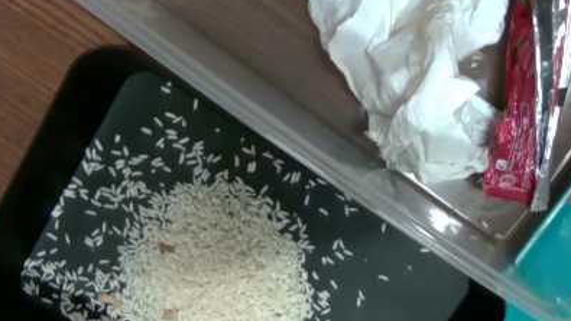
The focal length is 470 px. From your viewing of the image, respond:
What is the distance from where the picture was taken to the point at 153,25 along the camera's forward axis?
26.4cm

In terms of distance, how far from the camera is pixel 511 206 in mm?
274

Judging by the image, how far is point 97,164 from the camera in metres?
0.30

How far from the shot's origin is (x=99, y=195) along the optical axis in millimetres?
305

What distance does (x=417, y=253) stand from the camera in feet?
0.94

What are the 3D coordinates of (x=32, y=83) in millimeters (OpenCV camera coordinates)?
(-146, -44, 304)

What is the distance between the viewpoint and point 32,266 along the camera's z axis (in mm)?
317

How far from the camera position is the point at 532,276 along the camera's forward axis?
0.25 meters

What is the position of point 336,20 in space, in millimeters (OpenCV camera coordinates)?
(29, -77, 265)

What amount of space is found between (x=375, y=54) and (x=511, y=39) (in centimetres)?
7.5

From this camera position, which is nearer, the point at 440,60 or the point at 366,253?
the point at 440,60

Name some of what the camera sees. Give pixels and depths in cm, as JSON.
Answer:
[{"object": "crumpled tissue", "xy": [415, 39], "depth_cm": 24.6}, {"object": "red wrapper", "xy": [521, 99], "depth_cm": 24.2}]

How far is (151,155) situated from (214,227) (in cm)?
5.7

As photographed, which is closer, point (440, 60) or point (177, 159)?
point (440, 60)

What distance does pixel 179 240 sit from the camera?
0.30 m

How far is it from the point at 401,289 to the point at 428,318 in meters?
0.03

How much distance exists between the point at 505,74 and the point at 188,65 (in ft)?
0.58
